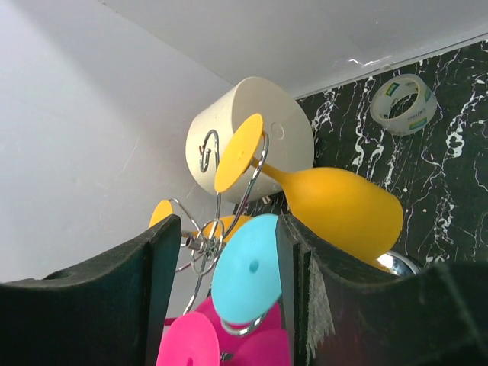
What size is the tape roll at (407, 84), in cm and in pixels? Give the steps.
Real size ≈ 10.5 cm
Edges: (383, 85), (424, 126)
Size in the image = √((424 - 383)² + (126 - 85)²) = 58 px
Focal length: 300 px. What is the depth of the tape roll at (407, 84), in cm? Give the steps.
Depth = focal length × real size / size in the image = 300 × 10.5 / 58 = 54.3 cm
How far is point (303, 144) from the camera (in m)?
0.655
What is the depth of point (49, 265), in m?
0.675
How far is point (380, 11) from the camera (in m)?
0.522
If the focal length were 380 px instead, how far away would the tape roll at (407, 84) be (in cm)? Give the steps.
Depth = focal length × real size / size in the image = 380 × 10.5 / 58 = 68.8 cm
